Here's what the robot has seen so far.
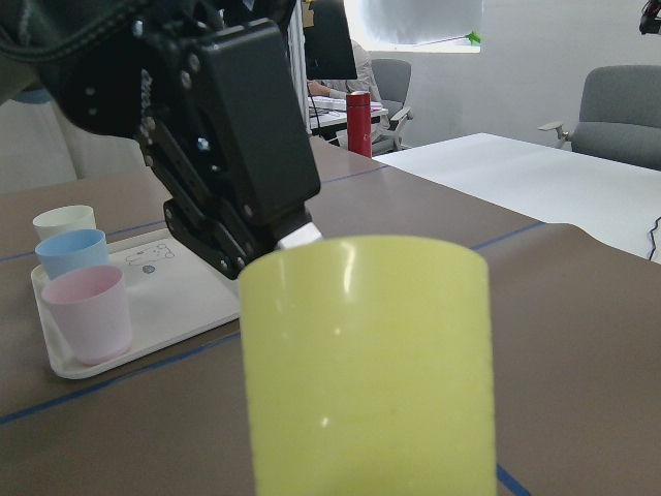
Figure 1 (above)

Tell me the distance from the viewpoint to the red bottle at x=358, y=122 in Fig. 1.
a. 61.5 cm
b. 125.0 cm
b
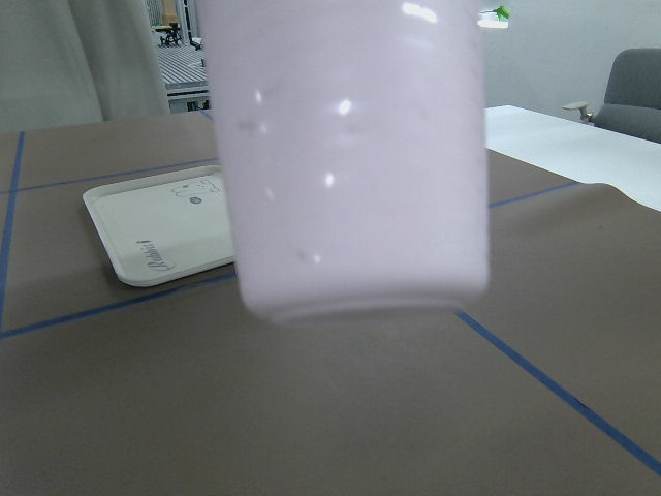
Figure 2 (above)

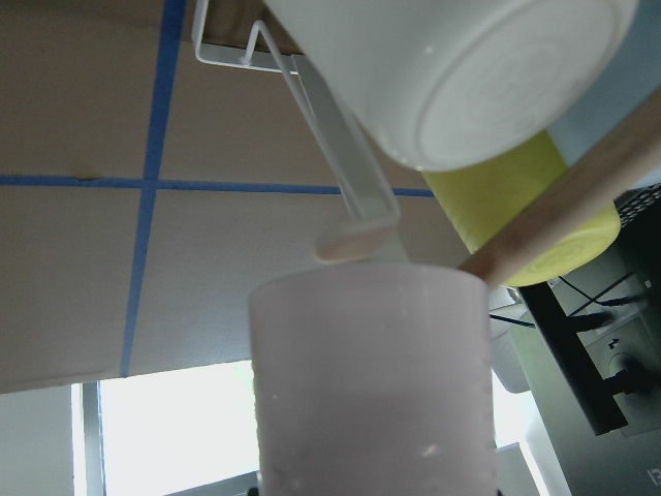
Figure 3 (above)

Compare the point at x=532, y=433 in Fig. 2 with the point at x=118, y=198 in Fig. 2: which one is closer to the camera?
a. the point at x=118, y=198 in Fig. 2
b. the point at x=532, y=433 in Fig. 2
b
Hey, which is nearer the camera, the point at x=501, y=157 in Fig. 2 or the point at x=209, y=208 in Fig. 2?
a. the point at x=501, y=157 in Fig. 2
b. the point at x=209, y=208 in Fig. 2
b
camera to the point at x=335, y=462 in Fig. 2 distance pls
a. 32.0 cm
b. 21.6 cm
a
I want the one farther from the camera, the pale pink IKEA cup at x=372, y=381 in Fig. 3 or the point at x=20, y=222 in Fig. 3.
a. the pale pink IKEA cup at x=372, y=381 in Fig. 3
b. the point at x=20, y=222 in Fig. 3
b
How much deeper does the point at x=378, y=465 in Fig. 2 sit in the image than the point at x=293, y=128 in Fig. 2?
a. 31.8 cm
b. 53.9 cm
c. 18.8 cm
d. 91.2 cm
c
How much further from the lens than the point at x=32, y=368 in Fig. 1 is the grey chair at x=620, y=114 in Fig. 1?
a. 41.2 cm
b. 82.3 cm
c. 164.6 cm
c
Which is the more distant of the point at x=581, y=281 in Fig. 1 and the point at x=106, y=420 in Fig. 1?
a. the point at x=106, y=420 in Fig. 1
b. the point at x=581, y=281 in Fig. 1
b
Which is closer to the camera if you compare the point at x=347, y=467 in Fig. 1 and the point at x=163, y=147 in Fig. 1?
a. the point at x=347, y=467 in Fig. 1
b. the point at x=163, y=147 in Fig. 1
a
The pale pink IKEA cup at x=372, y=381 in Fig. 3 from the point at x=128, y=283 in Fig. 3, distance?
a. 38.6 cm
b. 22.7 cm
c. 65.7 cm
a
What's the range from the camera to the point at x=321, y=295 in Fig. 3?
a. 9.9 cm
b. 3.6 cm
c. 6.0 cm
a
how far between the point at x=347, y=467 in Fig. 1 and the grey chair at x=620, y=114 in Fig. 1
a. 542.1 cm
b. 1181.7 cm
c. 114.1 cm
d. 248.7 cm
d
